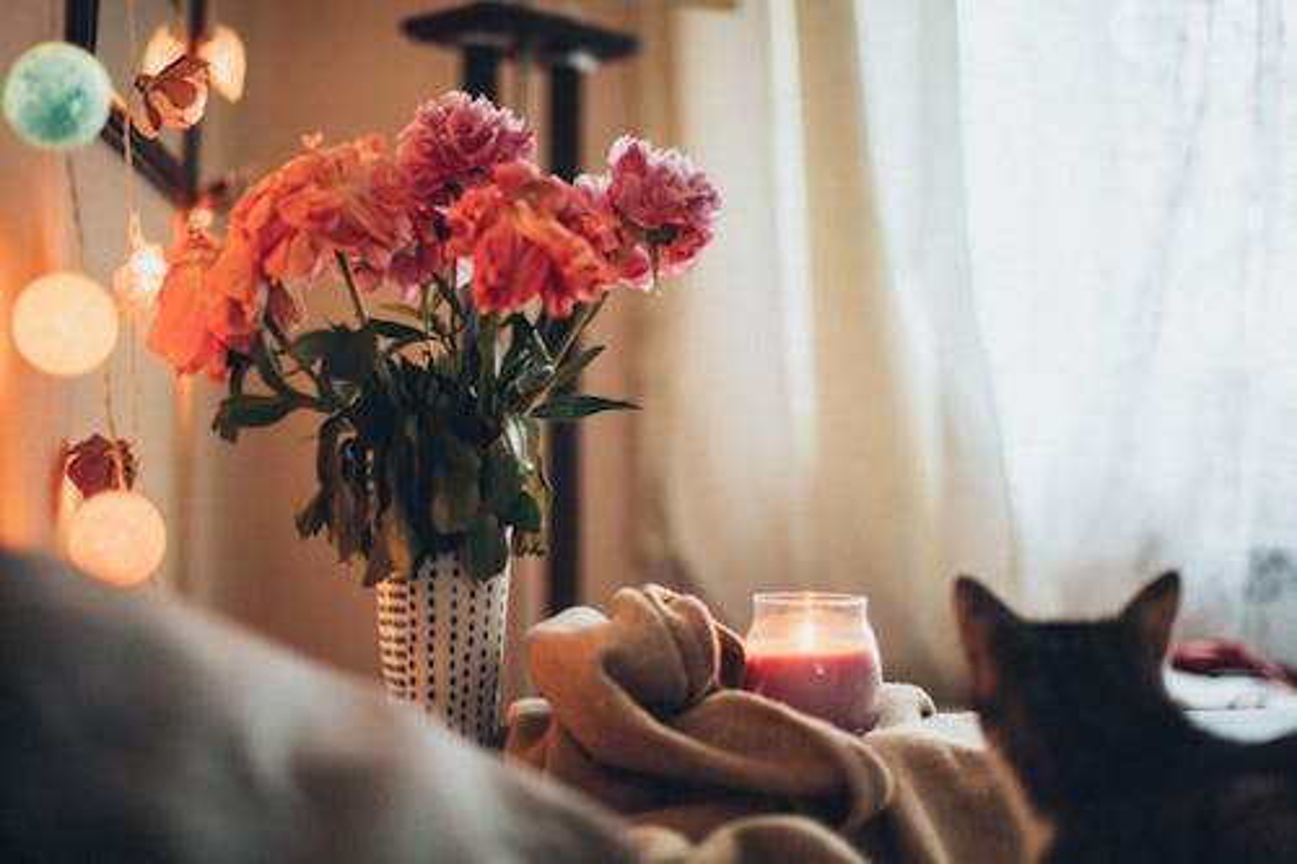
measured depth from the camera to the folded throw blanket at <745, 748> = 1.21 metres
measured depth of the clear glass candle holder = 1.35 metres
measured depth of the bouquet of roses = 1.44 metres
